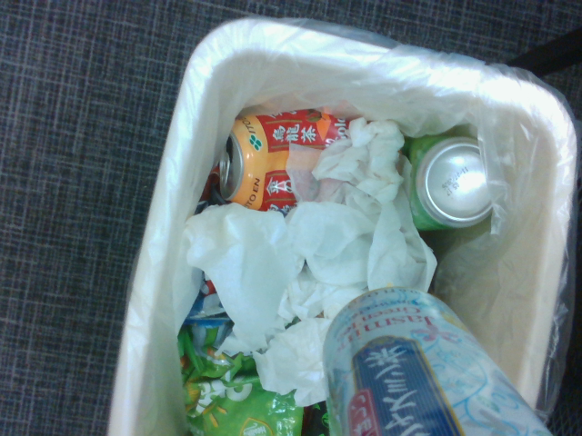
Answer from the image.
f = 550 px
Q: How far is the spot at [103, 14] from me, looking through this camera?
A: 340 millimeters
Q: What's the z-distance of the spot at [341, 46] from the camera?
A: 248 millimeters
Q: Estimate depth: the spot at [325, 48].
A: 247 millimeters
Q: Please estimate how far the spot at [325, 48] lies from the spot at [103, 14].
A: 167 millimeters
